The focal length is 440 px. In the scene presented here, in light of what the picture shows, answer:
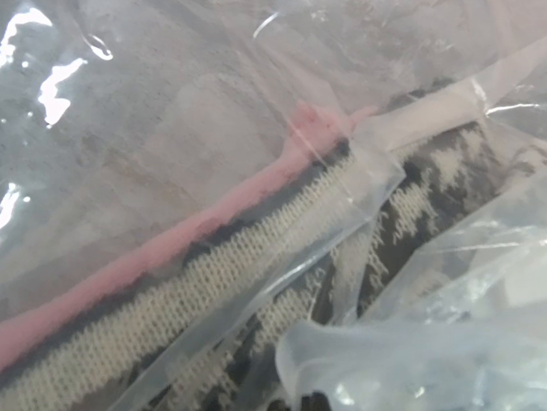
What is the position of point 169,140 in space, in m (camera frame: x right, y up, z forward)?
(-0.052, 0.031, 0.222)

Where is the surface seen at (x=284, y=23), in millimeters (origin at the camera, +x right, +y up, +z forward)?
(7, 106, 263)

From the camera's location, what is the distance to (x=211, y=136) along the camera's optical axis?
0.748ft

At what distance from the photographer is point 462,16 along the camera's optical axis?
0.988 ft

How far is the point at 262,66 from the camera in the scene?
0.816 ft

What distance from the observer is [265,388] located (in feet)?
0.554

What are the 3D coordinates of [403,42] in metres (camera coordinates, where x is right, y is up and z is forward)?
(0.087, 0.102, 0.279)

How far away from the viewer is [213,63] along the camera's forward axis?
24.3 centimetres

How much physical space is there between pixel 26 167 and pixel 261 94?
0.119 metres

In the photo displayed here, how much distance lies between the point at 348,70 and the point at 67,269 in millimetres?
181

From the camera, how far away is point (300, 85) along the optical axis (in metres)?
0.250

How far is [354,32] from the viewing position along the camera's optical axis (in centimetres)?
27.3

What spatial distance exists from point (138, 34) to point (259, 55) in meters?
0.067

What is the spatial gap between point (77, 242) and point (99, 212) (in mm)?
15

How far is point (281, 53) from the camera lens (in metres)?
0.255

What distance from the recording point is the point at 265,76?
0.247 metres
